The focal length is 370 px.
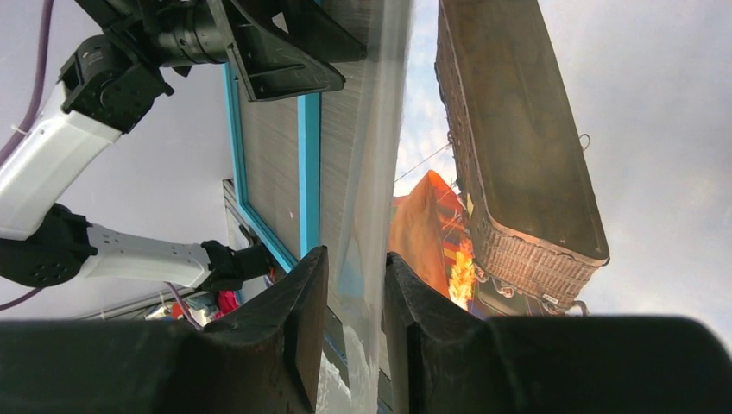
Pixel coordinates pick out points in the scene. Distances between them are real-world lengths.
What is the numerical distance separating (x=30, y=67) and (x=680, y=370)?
934 millimetres

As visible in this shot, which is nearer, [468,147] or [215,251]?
[468,147]

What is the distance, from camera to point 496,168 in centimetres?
23.5

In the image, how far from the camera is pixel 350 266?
1.600 feet

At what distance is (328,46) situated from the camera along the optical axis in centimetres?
36.3

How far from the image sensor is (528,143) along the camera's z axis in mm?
211

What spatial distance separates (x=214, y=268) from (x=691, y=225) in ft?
2.10

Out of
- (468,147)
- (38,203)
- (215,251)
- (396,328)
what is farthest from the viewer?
(215,251)

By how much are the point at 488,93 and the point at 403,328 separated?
0.611 feet

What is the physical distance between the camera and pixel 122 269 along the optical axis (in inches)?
20.93

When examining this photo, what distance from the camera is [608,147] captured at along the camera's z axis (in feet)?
0.58

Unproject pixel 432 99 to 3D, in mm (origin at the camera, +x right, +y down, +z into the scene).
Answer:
(49, -78, 259)

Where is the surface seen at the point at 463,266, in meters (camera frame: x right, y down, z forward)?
(0.080, 0.043, 0.290)

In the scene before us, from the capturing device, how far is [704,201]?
0.508ft

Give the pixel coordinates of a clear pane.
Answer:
[367, 216]

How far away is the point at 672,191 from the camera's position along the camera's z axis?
6.42 inches

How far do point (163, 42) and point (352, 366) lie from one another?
0.46 meters

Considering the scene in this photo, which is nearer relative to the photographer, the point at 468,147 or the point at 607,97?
the point at 607,97
